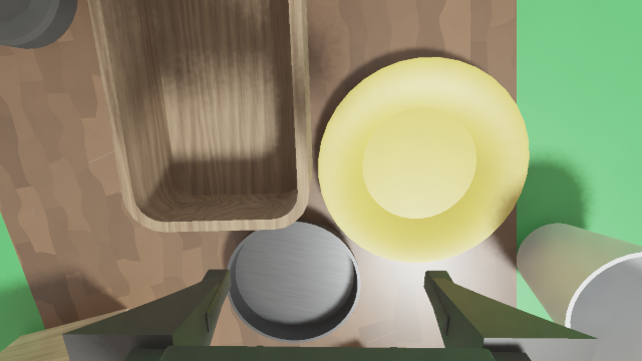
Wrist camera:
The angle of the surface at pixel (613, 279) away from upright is 10 deg.
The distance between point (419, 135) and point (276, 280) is 17 centimeters.
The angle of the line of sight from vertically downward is 14 deg.
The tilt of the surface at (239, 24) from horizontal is 0 deg.
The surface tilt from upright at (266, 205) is 0 deg.
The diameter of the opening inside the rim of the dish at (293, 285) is 11 centimeters.
